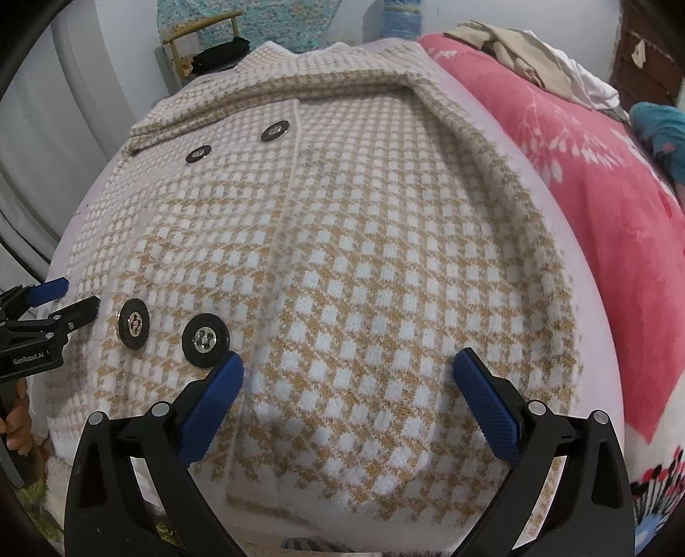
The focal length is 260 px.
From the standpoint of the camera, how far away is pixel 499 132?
0.18 metres

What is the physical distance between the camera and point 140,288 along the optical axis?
112 millimetres

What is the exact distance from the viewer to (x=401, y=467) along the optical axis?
0.08 metres

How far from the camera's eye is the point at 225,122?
0.728 ft

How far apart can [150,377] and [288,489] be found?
0.09 m

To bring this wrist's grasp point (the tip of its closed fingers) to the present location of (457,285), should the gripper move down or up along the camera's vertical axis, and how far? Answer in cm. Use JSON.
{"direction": "up", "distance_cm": 3.4}

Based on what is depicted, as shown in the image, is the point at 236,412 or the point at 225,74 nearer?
the point at 236,412

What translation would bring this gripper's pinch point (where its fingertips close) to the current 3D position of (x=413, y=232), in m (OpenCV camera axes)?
(0.033, -0.062, 0.008)

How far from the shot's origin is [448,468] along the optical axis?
0.08 metres

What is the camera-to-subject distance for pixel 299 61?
0.920ft

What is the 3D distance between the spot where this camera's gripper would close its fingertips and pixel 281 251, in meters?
0.06

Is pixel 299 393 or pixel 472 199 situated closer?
pixel 299 393

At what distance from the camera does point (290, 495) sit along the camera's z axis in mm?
82

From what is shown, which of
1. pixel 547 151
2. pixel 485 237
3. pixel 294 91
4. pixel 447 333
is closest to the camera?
pixel 447 333

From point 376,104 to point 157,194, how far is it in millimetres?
223

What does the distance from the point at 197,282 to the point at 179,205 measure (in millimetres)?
71

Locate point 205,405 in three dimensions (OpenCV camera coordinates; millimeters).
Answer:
(-50, 43, 73)

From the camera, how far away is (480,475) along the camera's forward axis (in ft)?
0.25

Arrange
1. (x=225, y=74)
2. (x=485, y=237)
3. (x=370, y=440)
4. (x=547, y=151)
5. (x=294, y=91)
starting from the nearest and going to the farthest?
(x=370, y=440) → (x=485, y=237) → (x=547, y=151) → (x=294, y=91) → (x=225, y=74)

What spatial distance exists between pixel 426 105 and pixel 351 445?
25.8cm

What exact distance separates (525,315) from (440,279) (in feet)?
0.16

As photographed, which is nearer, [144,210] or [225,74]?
[144,210]

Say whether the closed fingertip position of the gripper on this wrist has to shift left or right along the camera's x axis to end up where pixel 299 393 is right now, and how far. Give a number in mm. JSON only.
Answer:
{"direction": "left", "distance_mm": 22}

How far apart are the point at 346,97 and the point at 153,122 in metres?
0.26

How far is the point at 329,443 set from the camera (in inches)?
3.60

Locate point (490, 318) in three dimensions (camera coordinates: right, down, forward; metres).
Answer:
(0.066, 0.019, 0.111)

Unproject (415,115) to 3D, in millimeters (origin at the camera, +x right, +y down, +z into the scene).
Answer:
(61, -157, 209)
